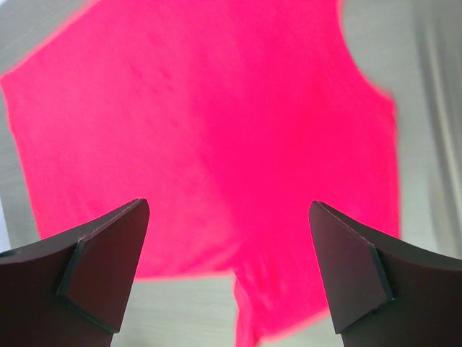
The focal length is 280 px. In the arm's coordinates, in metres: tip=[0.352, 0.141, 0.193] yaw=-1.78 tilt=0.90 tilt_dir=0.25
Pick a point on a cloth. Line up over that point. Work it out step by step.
Cloth: pixel (232, 112)
Where the gripper would land: (310, 175)
Offset right in the picture ≈ -0.093 m
Offset up in the picture ≈ 0.070 m
Picture right, in the arm's axes = (cos(yaw), sin(yaw)) = (cos(-1.78), sin(-1.78)) = (-0.208, -0.978)
Picture up, in the arm's axes = (-sin(yaw), cos(yaw)) = (0.978, -0.208)
Move = offset right × picture right + offset up × picture up = -0.093 × (-0.208, -0.978) + 0.070 × (0.978, -0.208) = (0.088, 0.076) m
Goal = tip + move = (0.352, 0.141) + (0.088, 0.076) = (0.440, 0.217) m
Distance to move = √(0.088² + 0.076²) = 0.116 m
Lined up before moving (within 0.02 m)? 0.116 ≥ 0.02, so no
